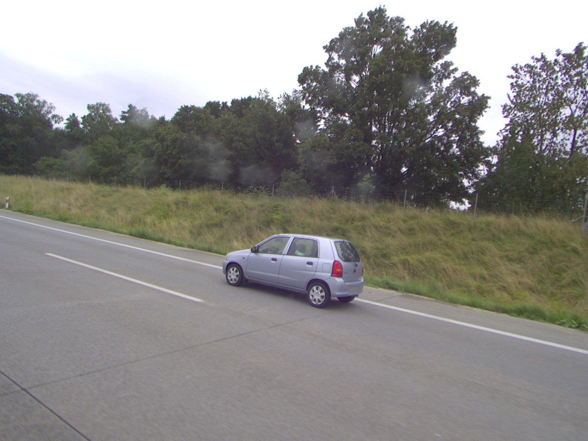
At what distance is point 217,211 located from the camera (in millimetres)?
25557

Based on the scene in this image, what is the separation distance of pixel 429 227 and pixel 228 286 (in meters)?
12.8

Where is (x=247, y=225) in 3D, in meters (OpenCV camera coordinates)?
(-2.79, 0.31, 22.25)

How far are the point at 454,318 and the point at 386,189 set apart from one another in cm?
1948

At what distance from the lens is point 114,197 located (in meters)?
32.6

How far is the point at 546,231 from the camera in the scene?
16.0m

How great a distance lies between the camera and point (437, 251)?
16.7 m

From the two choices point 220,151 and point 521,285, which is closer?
point 521,285

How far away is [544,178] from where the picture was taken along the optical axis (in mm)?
25352

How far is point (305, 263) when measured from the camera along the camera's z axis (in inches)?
302

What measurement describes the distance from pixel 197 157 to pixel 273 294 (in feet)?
114

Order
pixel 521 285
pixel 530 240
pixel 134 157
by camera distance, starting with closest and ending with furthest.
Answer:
pixel 521 285, pixel 530 240, pixel 134 157

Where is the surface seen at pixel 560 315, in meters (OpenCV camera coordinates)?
(7.54, 2.57, 9.84)

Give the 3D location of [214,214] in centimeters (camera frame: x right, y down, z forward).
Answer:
(-539, -40, 2492)

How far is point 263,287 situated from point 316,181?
2224 cm

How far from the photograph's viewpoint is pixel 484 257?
15453mm

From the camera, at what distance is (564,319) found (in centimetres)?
957

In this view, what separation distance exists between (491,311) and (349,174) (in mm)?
21310

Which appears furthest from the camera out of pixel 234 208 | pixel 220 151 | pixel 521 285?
pixel 220 151

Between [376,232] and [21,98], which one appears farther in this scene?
[21,98]

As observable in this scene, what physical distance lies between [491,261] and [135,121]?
185ft

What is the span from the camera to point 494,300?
1199 cm

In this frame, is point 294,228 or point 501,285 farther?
point 294,228
